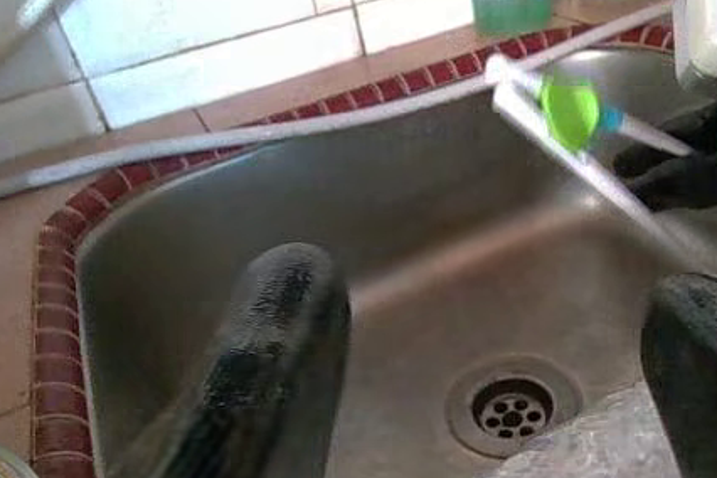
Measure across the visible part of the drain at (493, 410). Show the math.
Real span ~ 8.3 cm
Edges: (454, 435), (557, 370)
Span in pixels = sqrt((557 - 454)**2 + (435 - 370)**2) = 122 px
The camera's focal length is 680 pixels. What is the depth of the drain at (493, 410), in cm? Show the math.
Depth = focal length * real span / span in pixels = 680 * 8.3 / 122 = 46.3 cm
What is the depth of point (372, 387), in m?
0.463
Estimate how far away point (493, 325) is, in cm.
49.8
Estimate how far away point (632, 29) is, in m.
0.496
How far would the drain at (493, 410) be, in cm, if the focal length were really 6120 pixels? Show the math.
Depth = focal length * real span / span in pixels = 6120 * 8.3 / 122 = 416.4 cm
